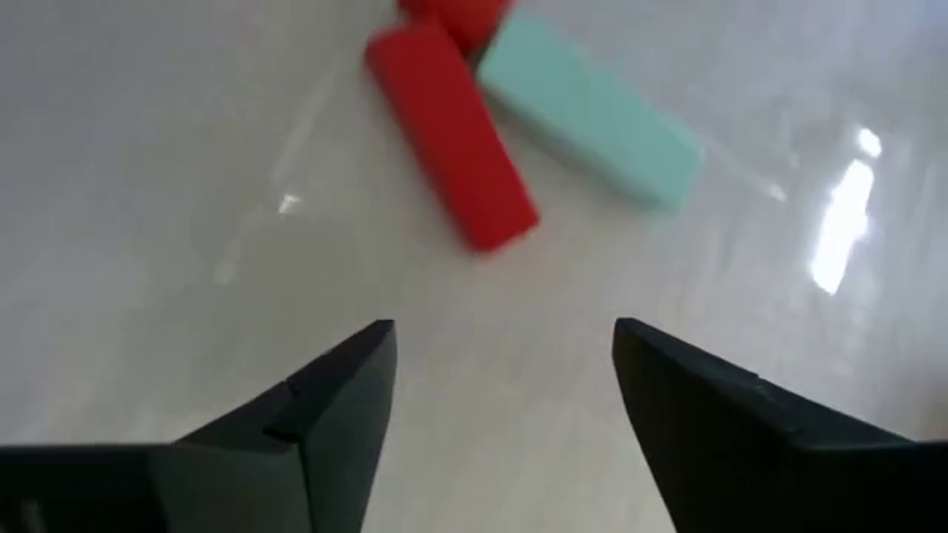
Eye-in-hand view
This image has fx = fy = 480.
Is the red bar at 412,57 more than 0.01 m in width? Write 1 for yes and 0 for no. 1
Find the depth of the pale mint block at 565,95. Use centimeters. 15.7 cm
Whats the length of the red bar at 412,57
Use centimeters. 7.0 cm
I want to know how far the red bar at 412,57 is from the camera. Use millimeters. 141 mm
